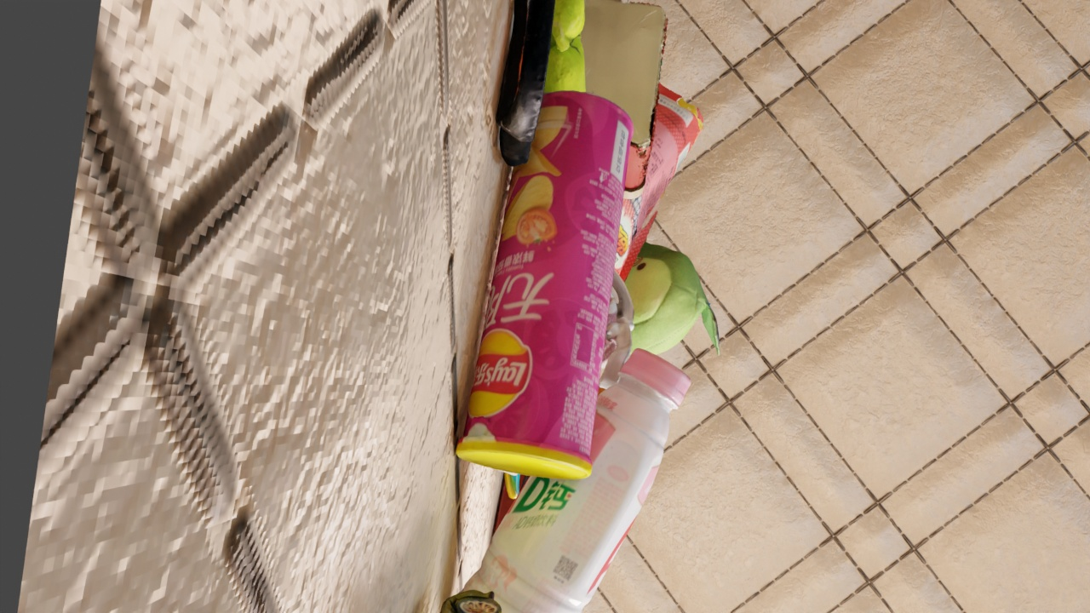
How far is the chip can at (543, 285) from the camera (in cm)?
44.0
